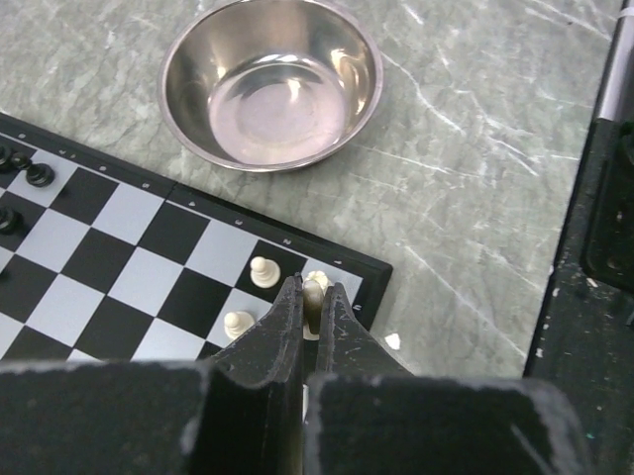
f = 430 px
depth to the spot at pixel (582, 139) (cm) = 28.4
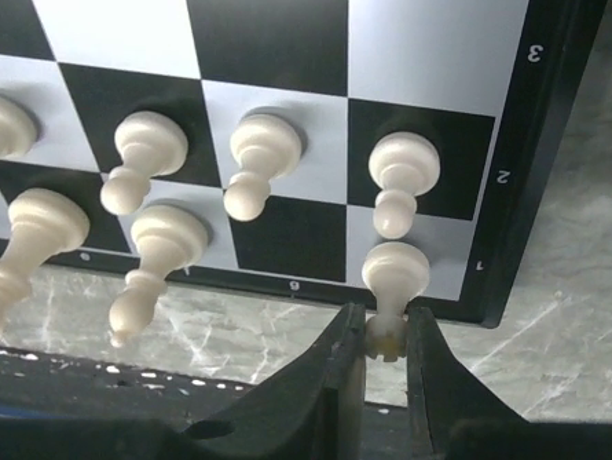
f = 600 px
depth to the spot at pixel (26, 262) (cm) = 16.3
